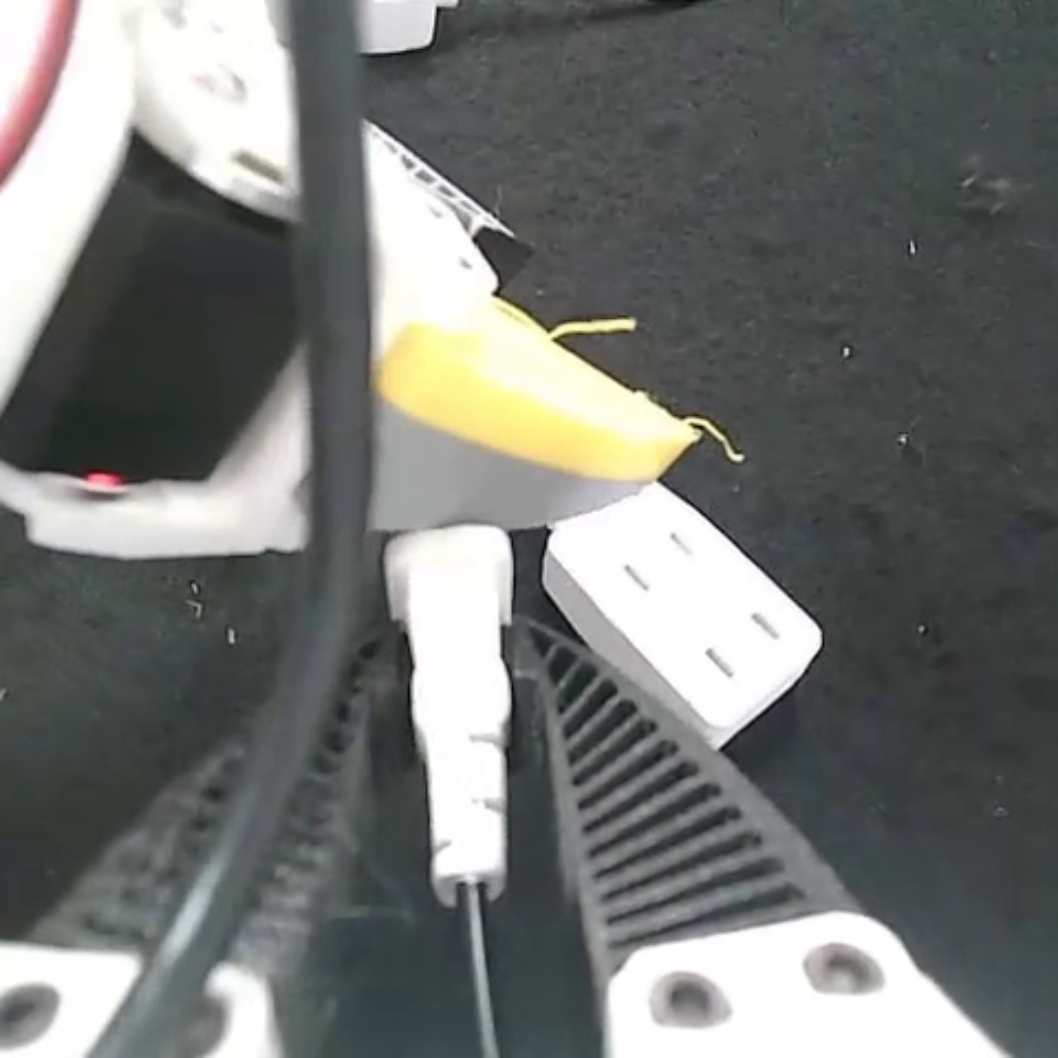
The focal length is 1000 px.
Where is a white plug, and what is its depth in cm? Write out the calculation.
Location: (446, 574)
Edge pixels: (444, 530), (480, 883)
Size in pixels = √((480 − 444)² + (883 − 530)²) = 355 px
Physical size ≈ 4.0 cm
Depth = focal length × physical size ÷ size in pixels = 1000 × 4.0 ÷ 355 = 11.3 cm
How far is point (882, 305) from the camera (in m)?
0.249
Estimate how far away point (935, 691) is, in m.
0.198
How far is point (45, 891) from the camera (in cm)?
16.5
